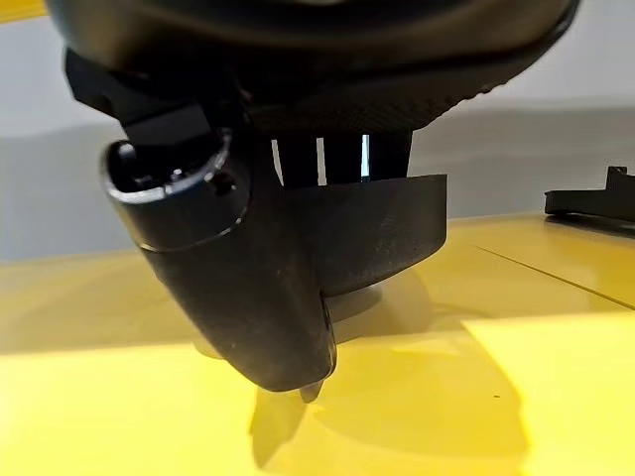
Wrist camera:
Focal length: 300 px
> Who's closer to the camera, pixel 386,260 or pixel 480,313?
Of the two, pixel 386,260 and pixel 480,313, the one nearest the camera is pixel 386,260.
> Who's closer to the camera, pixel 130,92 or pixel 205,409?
Of the two, pixel 130,92 and pixel 205,409, the one nearest the camera is pixel 130,92.
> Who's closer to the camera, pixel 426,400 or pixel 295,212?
Of the two, pixel 426,400 and pixel 295,212, the one nearest the camera is pixel 295,212.
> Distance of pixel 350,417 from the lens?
Measured from the camera, pixel 350,417 is 0.088 m away.
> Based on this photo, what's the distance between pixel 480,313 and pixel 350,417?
Straight-line distance, pixel 480,313 to pixel 350,417: 0.078 m.
